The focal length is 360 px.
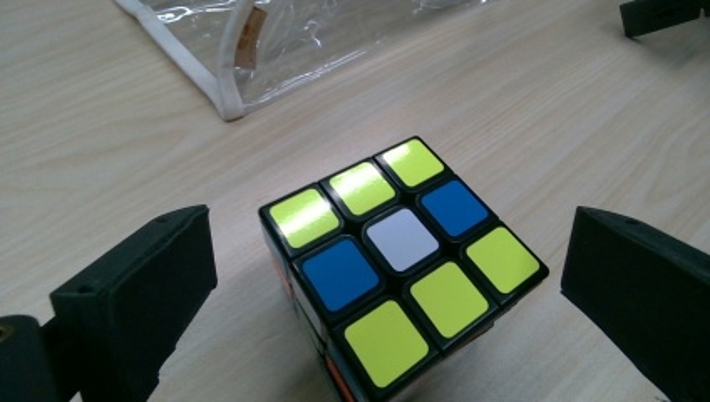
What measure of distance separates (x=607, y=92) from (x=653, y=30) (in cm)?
7.1

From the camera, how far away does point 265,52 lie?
0.227 metres

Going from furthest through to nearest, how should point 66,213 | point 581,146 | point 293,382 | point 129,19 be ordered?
point 129,19 → point 581,146 → point 66,213 → point 293,382

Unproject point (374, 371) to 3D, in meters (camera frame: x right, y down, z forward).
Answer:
(0.004, 0.038, 0.081)

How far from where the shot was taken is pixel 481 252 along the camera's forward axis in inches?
3.87

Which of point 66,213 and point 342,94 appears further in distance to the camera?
point 342,94

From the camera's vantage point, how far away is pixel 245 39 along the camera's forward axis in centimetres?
18.9

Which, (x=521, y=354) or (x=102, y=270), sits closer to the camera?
(x=102, y=270)

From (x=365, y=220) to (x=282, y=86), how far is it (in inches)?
5.48

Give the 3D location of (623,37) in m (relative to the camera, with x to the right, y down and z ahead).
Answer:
(0.200, -0.122, 0.269)

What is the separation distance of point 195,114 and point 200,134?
16 millimetres

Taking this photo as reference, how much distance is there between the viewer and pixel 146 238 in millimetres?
71

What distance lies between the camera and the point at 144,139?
183mm

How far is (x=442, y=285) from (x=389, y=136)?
118 millimetres

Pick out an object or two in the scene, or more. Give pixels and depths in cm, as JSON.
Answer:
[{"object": "puzzle cube", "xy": [402, 258], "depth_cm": 9.5}]

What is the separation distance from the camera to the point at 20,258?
0.146 m

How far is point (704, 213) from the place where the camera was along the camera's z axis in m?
0.182

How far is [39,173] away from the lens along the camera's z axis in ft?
0.552
